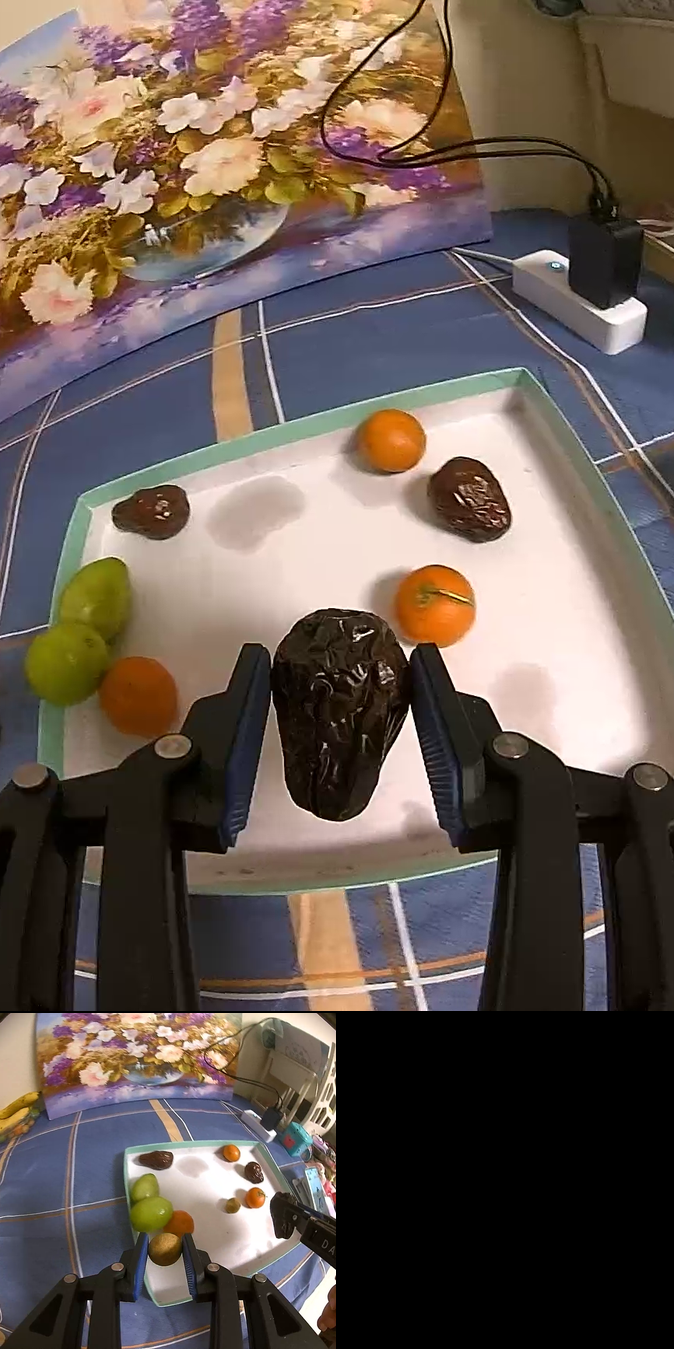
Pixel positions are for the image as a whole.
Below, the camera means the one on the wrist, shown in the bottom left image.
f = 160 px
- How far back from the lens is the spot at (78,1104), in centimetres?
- 34.5 cm
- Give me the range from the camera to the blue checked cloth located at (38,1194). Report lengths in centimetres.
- 20.8 cm
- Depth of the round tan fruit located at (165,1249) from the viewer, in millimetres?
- 105 mm
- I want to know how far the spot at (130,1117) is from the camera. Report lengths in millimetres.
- 344 mm
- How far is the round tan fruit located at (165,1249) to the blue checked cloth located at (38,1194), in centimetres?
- 24.7 cm
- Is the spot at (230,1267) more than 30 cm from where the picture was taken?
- no
